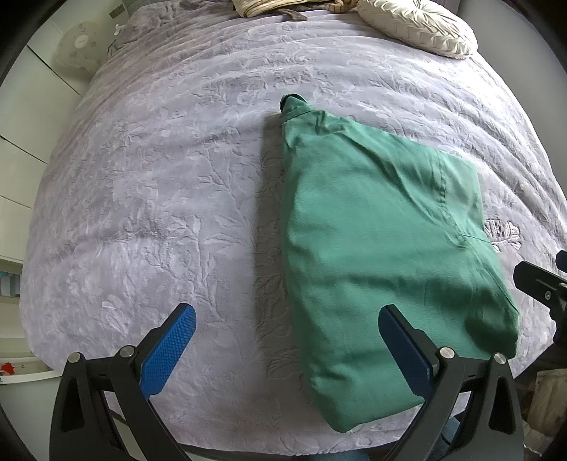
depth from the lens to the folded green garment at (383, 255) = 17.2 centimeters.
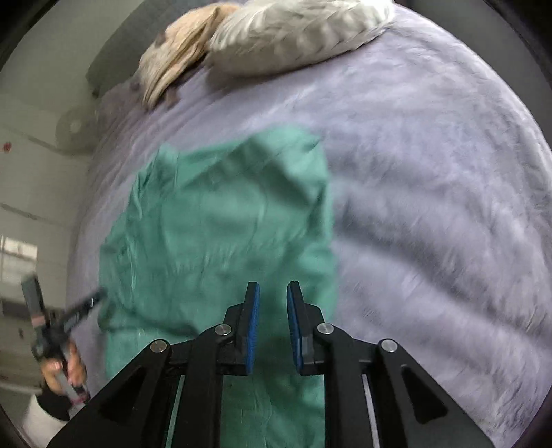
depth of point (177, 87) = 39.8 centimeters.
